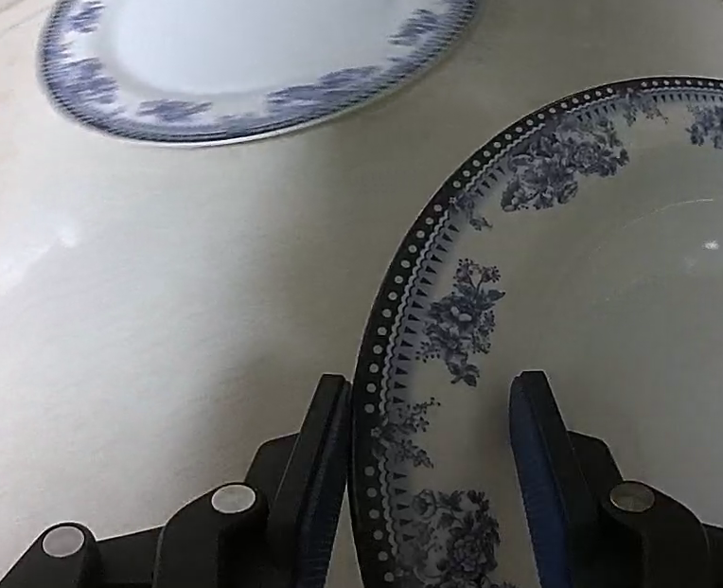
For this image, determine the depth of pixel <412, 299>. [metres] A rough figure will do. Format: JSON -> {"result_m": 0.12}
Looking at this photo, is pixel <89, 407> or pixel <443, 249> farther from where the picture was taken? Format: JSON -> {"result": "pixel <89, 407>"}
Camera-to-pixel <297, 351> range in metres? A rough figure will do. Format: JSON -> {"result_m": 0.16}
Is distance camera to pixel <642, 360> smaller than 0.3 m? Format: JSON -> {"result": true}
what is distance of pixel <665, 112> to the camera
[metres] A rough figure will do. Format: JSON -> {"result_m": 0.14}
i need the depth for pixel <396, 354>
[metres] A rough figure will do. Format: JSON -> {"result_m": 0.12}
